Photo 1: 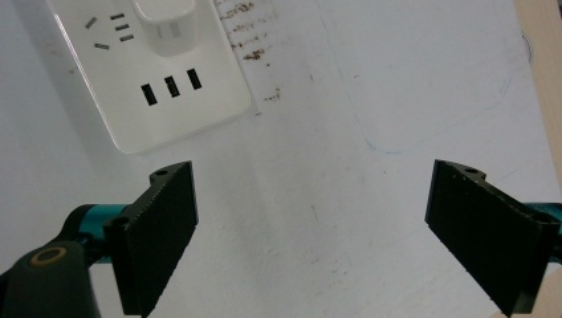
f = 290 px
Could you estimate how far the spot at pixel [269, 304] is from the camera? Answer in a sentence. I'd estimate 22.0 centimetres.
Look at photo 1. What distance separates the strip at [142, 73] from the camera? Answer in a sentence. The camera is 16.8 centimetres from the strip at [142, 73].
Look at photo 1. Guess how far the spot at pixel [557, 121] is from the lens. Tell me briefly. Estimated at 30.4 centimetres.
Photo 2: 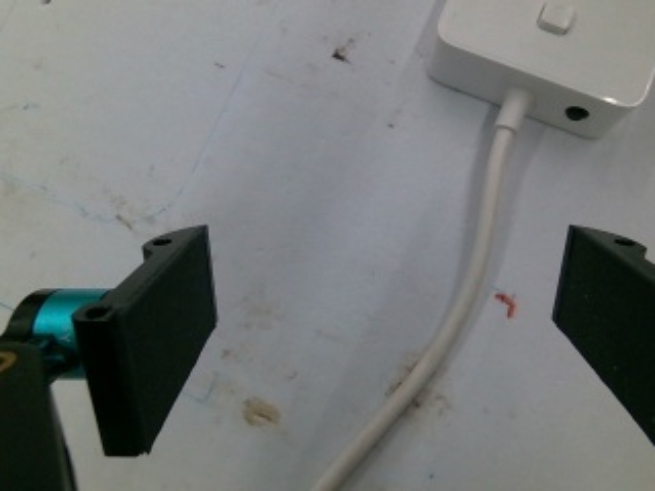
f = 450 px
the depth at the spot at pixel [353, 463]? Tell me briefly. Depth: 17.8 centimetres.
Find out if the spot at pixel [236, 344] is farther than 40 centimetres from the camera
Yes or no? No
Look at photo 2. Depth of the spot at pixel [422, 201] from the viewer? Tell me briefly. Around 19.5 centimetres.
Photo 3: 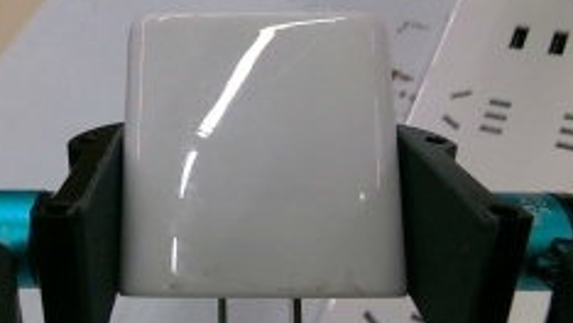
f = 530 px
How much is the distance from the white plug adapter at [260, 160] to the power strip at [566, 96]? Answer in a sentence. They're about 16.3 centimetres apart.
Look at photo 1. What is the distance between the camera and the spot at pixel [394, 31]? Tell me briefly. 24.2 centimetres, roughly.
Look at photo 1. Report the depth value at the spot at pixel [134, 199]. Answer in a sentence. It's 19.4 centimetres away.
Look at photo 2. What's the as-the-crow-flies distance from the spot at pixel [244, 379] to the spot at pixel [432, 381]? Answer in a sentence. It comes to 7.9 centimetres.
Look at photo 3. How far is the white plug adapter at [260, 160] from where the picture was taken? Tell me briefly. Approximately 9.3 centimetres.
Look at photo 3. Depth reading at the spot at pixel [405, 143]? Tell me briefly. 9.9 centimetres or so.
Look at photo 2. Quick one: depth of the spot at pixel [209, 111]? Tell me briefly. Roughly 21.3 centimetres from the viewpoint.
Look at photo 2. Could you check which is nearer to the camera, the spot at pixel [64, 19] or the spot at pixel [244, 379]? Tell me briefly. The spot at pixel [244, 379].
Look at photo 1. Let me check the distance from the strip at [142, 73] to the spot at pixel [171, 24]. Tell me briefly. approx 3.7 centimetres
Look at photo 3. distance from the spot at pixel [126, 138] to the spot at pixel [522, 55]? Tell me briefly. About 18.6 centimetres apart.
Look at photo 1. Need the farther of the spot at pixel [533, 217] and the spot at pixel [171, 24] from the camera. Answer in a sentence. My answer is the spot at pixel [171, 24].
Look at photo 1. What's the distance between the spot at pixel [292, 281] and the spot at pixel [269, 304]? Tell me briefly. approx 2.4 centimetres
